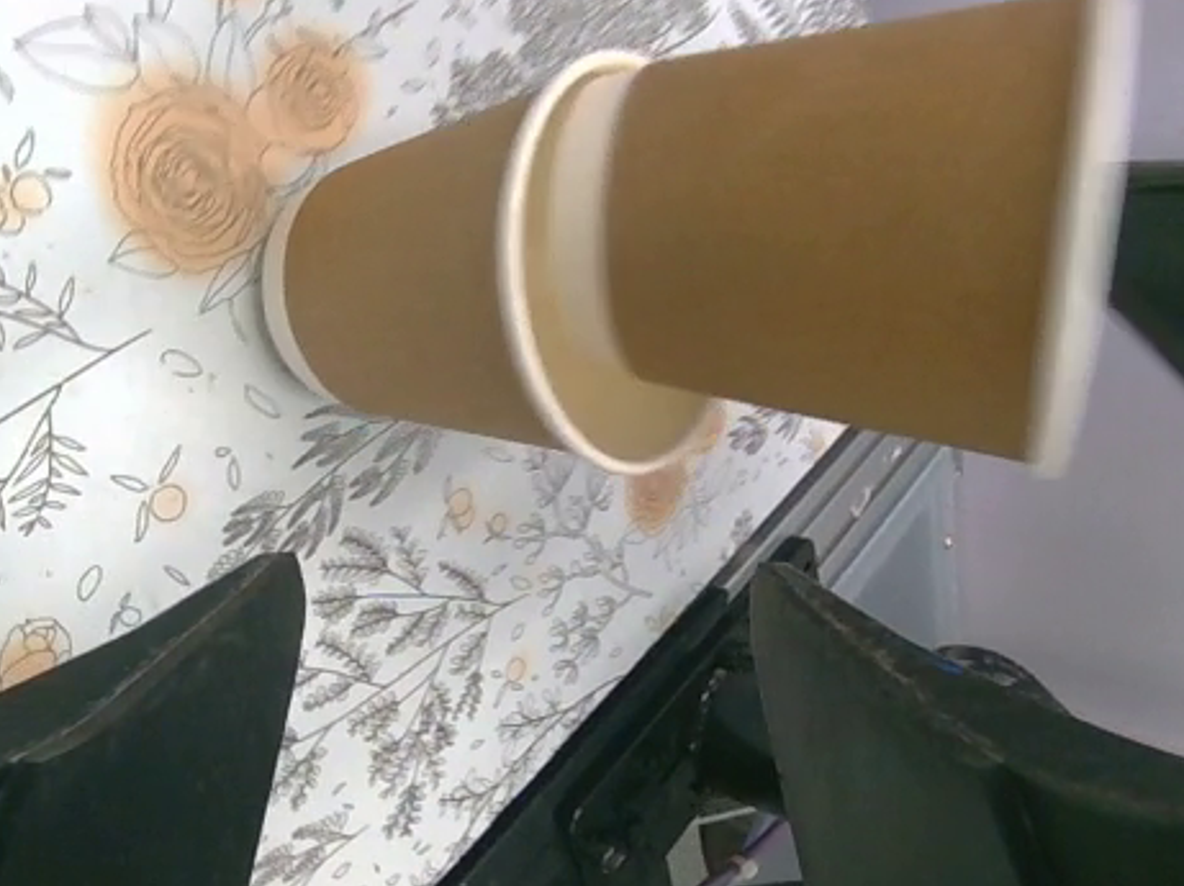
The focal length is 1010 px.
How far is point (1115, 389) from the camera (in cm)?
55.8
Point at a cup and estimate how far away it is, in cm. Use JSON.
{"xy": [851, 224], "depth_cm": 15.8}
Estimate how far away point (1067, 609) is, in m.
0.65
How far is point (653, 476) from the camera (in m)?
0.40
